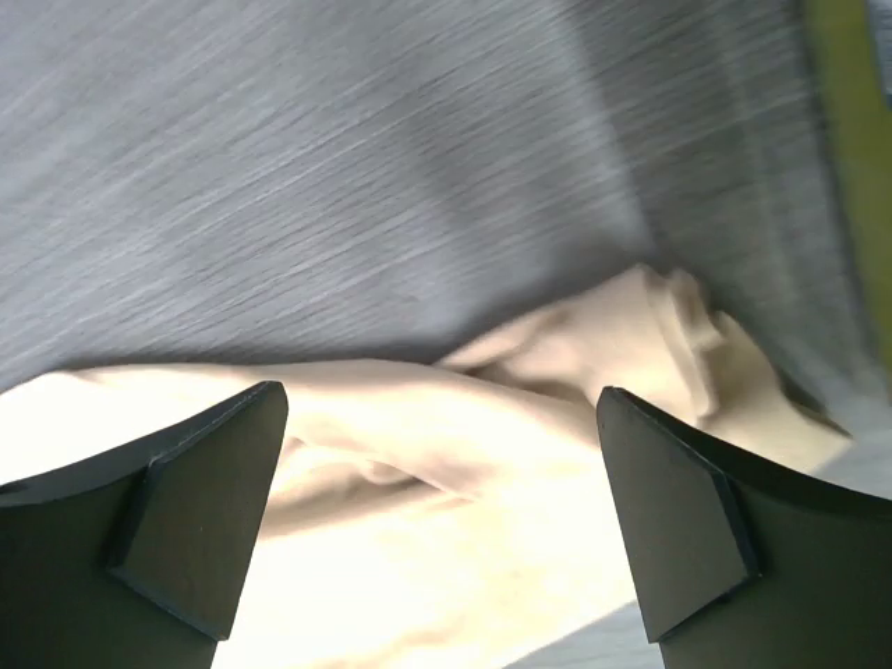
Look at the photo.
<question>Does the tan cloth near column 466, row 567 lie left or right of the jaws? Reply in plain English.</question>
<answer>To line up with the tan cloth near column 466, row 567, the gripper must shift right.</answer>
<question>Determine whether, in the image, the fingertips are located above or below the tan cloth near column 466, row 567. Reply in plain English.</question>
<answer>In the image, the fingertips are above the tan cloth near column 466, row 567.</answer>
